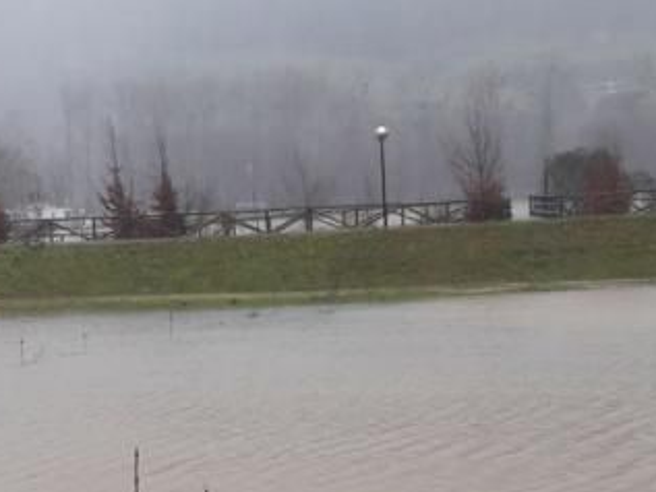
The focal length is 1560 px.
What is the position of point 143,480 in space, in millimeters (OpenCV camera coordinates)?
(-1721, 2192, 14357)

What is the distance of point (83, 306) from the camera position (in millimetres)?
37650

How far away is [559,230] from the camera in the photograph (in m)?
41.2

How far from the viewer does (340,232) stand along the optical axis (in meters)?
43.4

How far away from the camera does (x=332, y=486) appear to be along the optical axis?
539 inches

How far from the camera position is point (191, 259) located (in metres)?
42.5

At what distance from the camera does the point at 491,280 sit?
3834cm

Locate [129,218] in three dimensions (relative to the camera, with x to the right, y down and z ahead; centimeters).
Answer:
(-637, -89, 4983)

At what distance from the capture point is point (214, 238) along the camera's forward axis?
44.8 meters

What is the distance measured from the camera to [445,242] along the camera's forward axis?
40875 millimetres

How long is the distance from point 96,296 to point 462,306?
11569 mm

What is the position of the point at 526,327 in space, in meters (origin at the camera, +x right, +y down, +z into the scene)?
(3.43, 1.43, 27.17)

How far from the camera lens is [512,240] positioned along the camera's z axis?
133ft
